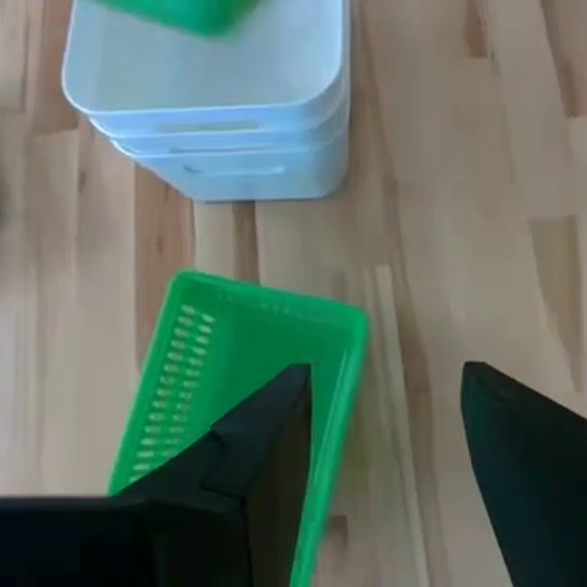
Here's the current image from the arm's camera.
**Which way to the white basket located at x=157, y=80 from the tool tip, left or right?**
Left.

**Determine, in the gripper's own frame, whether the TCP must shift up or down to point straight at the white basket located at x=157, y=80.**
Up.

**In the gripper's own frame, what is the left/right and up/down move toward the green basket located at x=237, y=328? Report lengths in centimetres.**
8.1 cm left, 8.0 cm down.

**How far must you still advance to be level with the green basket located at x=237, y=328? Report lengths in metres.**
0.218 m.

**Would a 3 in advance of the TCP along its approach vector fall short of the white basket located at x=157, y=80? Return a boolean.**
True

